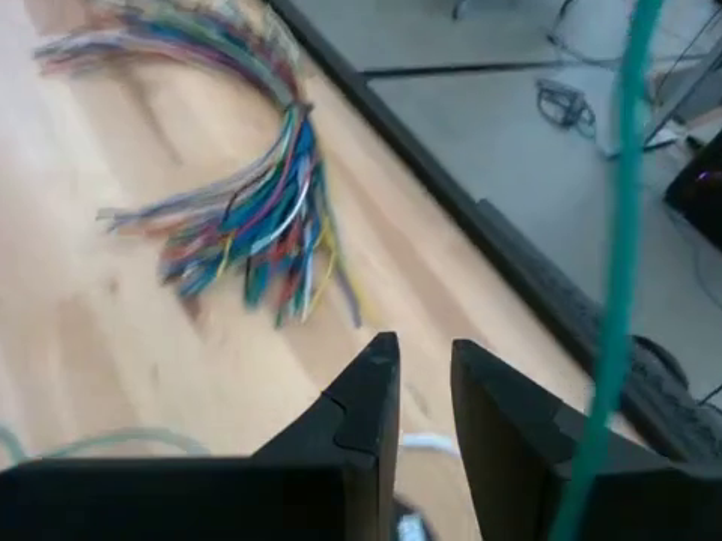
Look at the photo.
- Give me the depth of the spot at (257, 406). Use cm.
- 26.7 cm
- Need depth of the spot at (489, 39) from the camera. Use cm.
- 267.2 cm
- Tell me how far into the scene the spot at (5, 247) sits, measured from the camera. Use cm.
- 28.3 cm
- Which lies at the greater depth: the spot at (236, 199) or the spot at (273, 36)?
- the spot at (273, 36)
